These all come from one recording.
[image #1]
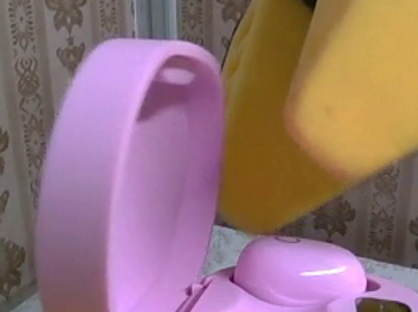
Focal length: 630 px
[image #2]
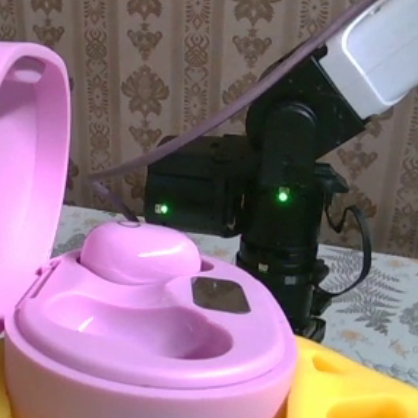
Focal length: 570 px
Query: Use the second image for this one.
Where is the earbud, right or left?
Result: left
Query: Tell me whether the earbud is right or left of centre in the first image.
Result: right
